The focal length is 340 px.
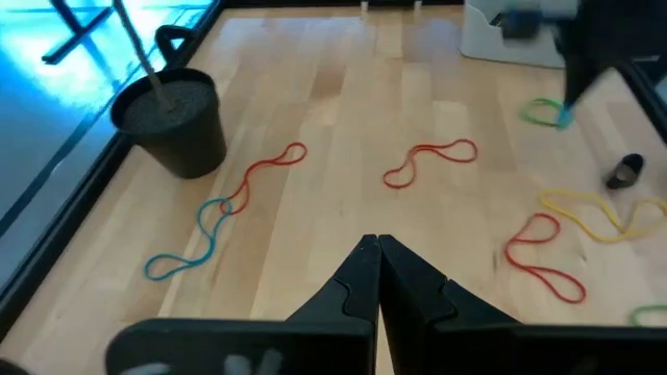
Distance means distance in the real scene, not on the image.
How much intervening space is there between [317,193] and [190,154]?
0.16 m

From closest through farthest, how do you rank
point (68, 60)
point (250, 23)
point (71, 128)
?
point (250, 23) < point (71, 128) < point (68, 60)

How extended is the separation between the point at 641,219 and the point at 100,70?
107.71 inches

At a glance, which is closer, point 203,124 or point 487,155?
point 203,124

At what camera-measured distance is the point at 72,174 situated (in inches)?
64.38

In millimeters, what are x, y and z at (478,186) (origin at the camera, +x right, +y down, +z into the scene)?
(169, -5, 400)

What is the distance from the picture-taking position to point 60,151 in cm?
174.3

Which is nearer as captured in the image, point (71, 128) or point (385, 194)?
point (385, 194)

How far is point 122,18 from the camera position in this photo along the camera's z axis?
0.32 m

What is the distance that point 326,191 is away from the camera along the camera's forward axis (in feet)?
1.35

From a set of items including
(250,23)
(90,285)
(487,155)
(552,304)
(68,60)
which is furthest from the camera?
(68,60)

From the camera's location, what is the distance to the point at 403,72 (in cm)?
54.6

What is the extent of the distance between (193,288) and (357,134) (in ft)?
0.91

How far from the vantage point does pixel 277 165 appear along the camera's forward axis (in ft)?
1.46

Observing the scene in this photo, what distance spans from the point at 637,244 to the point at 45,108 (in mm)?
2656

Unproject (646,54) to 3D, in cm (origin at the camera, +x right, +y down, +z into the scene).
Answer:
(24.6, -10.8, 26.5)

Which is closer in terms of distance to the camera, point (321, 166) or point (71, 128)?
point (321, 166)

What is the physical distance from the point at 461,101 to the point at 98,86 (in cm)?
235.3

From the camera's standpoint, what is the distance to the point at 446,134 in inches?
17.92

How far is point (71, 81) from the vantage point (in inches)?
83.71

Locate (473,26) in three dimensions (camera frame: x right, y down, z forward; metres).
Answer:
(0.211, -0.254, 0.515)

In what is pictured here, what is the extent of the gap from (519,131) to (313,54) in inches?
14.21

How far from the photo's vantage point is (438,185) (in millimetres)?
406
